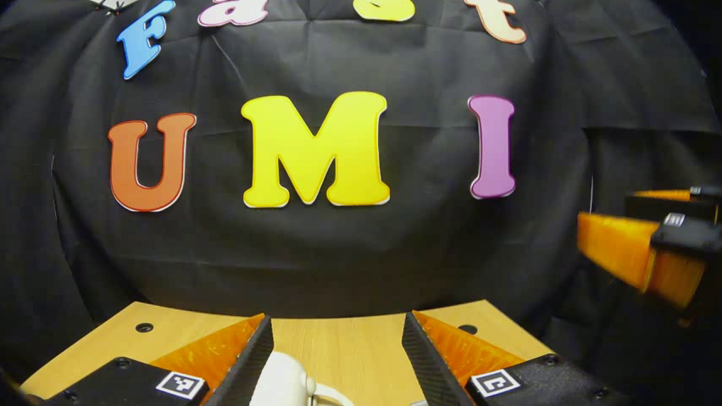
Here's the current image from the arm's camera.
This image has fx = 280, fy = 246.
How far from the point at (291, 335) is the point at (420, 179) in centimetres? Number only. 51.5
Find the difference in distance from the camera, the black cloth at pixel (328, 259) versus the light wood worktop at pixel (345, 353). (in centimetres) Number only. 11.7
How far into the scene is the point at (291, 335), counting from the camera in centimetres? Number only. 54.1
Does the point at (216, 186) or the point at (541, 170) sit farther from the camera? point at (541, 170)
what is distance between the black cloth at pixel (328, 259) and the light wood worktop at pixel (345, 353)
(in centimetres) Number only. 24.7
what depth is the point at (420, 179) at
(in centimetres) Number only. 61.2
The point at (311, 138) — depth in centimetres? Number only. 57.0
Please give distance of the point at (478, 200) from the point at (264, 204). (in centimetres) Number only. 51.7
